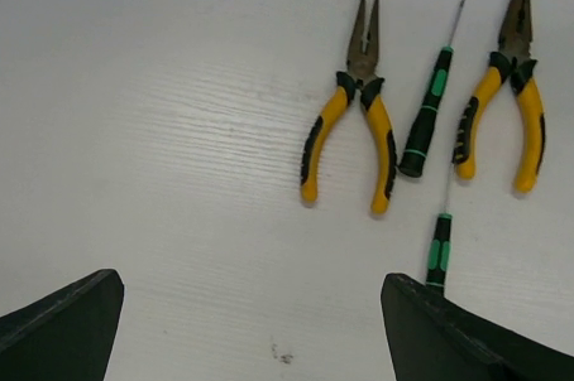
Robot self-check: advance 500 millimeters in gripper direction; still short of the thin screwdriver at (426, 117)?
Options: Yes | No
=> No
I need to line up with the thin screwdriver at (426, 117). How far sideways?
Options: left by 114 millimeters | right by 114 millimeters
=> right by 114 millimeters
